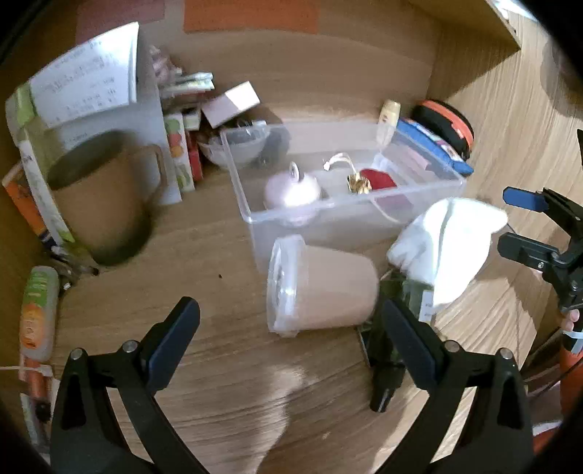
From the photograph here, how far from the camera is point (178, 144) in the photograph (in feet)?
0.701

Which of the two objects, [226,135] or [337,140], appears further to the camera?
[337,140]

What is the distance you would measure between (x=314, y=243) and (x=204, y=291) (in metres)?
0.103

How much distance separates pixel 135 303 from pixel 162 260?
5.3 centimetres

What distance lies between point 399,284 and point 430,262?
43 mm

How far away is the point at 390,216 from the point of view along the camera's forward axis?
20.0cm

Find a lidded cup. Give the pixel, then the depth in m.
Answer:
(321, 288), 0.125 m

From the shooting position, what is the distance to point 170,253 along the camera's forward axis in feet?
0.660

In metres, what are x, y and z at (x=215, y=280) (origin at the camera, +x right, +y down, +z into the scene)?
(-0.066, 0.038, 0.187)

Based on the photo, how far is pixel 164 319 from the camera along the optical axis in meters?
0.155

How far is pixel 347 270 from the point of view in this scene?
136mm

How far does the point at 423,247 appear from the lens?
0.155m

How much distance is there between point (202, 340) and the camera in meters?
0.149

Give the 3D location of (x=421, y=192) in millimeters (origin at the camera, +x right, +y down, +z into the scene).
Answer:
(124, -42, 185)

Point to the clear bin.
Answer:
(343,204)

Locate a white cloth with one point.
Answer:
[448,248]

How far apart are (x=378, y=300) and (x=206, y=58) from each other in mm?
364

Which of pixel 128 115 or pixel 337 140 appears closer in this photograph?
pixel 128 115

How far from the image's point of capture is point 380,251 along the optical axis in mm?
220

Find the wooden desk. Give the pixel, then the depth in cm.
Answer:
(219, 365), 13.7 cm

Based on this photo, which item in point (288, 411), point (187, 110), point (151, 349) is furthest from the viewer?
point (187, 110)
